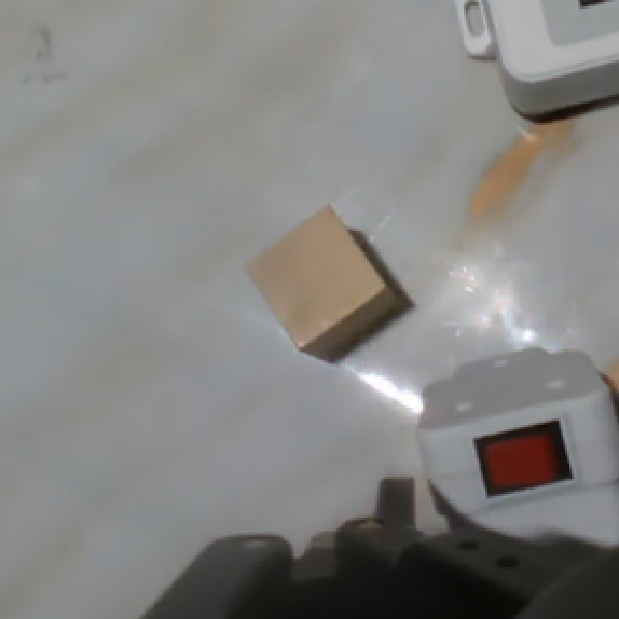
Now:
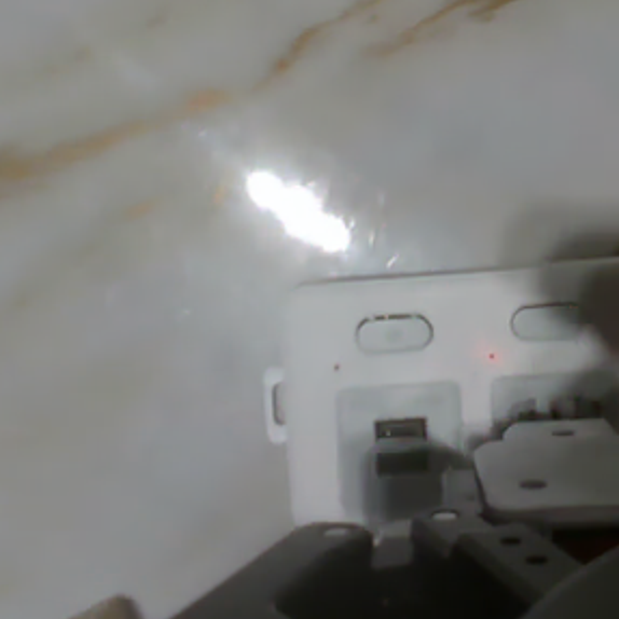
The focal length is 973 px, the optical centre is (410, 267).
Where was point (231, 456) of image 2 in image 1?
[435, 82]
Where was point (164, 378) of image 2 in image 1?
[363, 24]
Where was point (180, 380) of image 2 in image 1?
[377, 24]
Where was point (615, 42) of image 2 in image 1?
out of view
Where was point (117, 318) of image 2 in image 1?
out of view
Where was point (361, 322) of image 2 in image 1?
out of view
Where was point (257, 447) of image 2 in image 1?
[458, 70]
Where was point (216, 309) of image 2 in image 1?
out of view
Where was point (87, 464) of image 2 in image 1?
[302, 114]
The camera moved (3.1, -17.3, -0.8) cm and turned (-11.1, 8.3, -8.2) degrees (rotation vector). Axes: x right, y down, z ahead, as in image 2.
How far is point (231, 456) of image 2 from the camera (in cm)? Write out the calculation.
Same point in image 1: (435, 82)
Lens distortion: small
With the camera's turn undone = (435, 82) rotated by (11.1, -8.3, 8.2) degrees = (333, -129)
Shift in y = -129 - 456 = -585 px
Pixels from centre = -129 - 267 = -396 px
Depth = (focal length * move down - pixels from centre * move ahead) / shift = (973 * (-17.3) - (-396) * (-0.8)) / (-585) = (-16832.9 - 316.8) / (-585) = -17149.7 / (-585) = 29.3 cm
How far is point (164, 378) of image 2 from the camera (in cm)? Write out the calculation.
Same point in image 1: (363, 24)
Lens distortion: small
With the camera's turn undone = (363, 24) rotated by (11.1, -8.3, 8.2) degrees = (264, -210)
Shift in y = -210 - 378 = -588 px
Pixels from centre = -210 - 267 = -477 px
Depth = (focal length * move down - pixels from centre * move ahead) / shift = (973 * (-17.3) - (-477) * (-0.8)) / (-588) = (-16832.9 - 381.6) / (-588) = -17214.5 / (-588) = 29.3 cm
